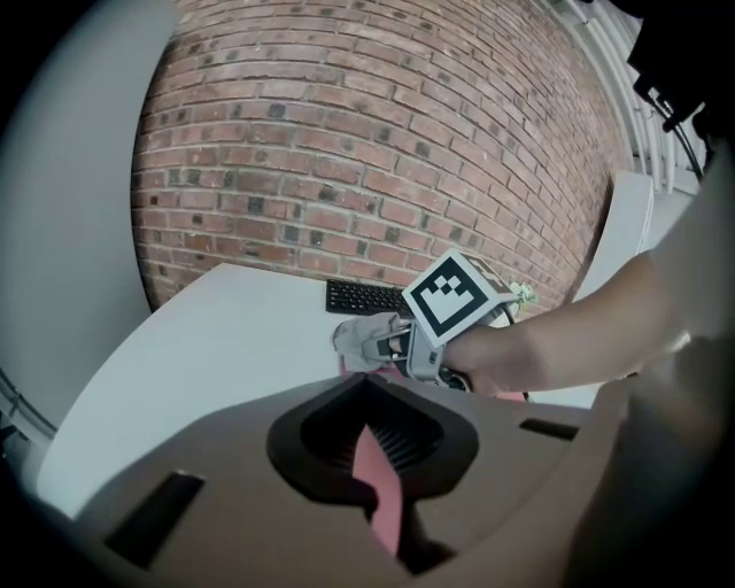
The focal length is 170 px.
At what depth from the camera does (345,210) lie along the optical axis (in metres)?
0.40

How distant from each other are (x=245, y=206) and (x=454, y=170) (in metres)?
0.55

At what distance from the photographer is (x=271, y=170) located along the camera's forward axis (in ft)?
1.08

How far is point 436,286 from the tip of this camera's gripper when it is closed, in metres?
0.09

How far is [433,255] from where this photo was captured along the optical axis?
1.641 ft

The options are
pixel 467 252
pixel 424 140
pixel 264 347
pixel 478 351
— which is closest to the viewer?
pixel 478 351

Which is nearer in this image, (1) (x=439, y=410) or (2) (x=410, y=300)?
(1) (x=439, y=410)

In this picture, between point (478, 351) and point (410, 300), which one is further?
point (410, 300)

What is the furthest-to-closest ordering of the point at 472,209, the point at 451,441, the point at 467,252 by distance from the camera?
the point at 467,252 > the point at 472,209 > the point at 451,441

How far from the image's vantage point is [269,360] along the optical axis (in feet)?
0.70

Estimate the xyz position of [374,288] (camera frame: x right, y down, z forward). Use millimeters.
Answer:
(25, -5, 464)

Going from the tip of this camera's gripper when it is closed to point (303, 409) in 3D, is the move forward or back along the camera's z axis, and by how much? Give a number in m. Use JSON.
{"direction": "back", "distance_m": 0.047}

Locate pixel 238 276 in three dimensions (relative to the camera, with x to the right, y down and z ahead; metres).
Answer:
(-0.317, -0.036, 0.372)

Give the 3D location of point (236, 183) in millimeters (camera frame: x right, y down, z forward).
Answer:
(-317, -263, 322)

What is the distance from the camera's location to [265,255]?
16.67 inches

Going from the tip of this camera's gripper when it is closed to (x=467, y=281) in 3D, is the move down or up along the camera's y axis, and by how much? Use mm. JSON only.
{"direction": "up", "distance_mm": 60}

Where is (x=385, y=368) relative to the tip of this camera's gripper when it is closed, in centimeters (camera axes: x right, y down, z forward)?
(2.2, 6.7, 14.3)

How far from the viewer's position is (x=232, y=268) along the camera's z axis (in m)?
0.40

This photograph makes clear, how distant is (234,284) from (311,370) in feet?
0.93

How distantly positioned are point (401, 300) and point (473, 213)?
0.35 metres

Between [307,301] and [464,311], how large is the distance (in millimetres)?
318

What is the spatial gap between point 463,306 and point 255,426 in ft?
0.47

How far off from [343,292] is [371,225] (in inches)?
7.38

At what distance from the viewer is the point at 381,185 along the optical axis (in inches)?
15.20

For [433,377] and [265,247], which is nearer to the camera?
[433,377]

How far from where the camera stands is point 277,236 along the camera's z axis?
0.41 meters

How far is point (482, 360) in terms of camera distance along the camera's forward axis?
11.9 cm
